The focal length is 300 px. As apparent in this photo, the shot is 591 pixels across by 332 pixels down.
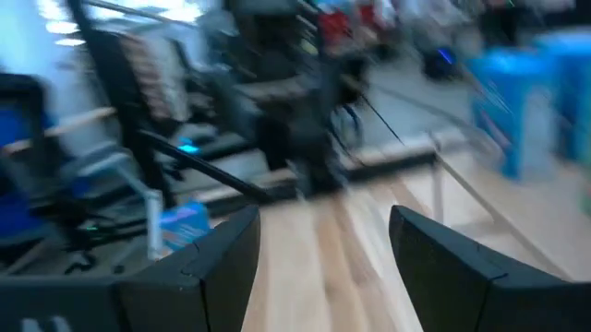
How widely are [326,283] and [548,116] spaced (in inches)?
13.68

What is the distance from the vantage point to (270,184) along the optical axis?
0.771m

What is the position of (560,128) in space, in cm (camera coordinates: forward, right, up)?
(32.4, 28.8, 4.5)

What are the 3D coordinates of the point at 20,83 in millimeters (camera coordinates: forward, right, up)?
(628, -596, 183)

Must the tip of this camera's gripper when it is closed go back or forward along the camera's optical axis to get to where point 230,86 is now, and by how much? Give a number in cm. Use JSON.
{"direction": "forward", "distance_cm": 16.2}

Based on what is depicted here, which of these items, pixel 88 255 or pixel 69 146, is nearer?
pixel 88 255

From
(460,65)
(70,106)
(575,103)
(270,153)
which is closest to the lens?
(575,103)

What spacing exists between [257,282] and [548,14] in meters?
6.070

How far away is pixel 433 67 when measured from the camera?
4842mm

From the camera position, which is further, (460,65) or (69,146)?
(460,65)

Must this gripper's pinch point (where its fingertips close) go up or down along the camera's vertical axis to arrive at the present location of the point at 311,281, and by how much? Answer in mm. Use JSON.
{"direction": "down", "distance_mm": 158}

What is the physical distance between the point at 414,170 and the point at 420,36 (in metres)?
5.413

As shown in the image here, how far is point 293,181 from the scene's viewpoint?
76.0cm

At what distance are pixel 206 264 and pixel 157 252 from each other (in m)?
0.644

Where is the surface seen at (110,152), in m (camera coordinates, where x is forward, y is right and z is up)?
(1.890, -1.213, 0.105)

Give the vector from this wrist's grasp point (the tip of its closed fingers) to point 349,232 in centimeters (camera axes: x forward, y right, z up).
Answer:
(44.0, 8.2, -10.0)

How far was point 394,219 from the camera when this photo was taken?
0.328ft

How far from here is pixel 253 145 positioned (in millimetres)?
1064

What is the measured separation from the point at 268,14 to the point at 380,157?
574 millimetres

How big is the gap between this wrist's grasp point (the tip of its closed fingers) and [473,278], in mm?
54

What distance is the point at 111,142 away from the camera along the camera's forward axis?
212.0cm

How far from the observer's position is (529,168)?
31.7 cm

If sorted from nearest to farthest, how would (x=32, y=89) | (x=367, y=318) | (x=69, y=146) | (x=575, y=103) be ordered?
(x=575, y=103) → (x=367, y=318) → (x=32, y=89) → (x=69, y=146)

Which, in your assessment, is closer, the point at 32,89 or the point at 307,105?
the point at 307,105

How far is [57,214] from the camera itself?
67.8 cm

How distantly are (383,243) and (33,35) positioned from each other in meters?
4.776

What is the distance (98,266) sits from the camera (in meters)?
2.083
